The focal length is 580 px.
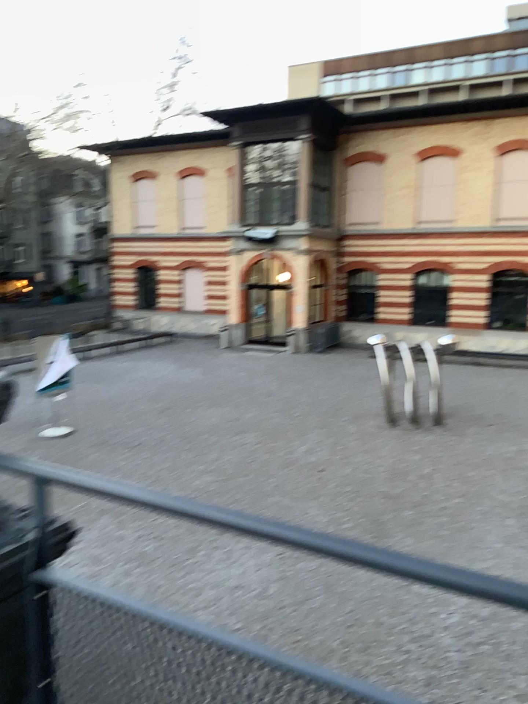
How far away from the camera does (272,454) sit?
114 centimetres

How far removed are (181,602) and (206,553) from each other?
5.0 inches

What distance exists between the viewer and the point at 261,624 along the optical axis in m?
0.97

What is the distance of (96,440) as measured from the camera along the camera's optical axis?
4.07ft

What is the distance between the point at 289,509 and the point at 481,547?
0.29 metres

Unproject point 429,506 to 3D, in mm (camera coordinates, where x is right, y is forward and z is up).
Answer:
(256, 896, -250)

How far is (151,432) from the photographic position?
4.23 feet

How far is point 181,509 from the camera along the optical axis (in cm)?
95

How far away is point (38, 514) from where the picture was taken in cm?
138

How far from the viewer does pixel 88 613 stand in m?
1.08

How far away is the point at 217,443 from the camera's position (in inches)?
46.8

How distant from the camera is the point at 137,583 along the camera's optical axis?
1115 mm

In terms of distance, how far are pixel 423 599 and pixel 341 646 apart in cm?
17

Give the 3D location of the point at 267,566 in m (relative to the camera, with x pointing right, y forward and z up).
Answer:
(0.01, 0.96, -0.37)

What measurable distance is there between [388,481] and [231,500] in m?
0.27

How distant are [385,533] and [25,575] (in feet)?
2.91

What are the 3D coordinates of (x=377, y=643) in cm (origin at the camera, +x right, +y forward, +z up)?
(17, 85, -44)
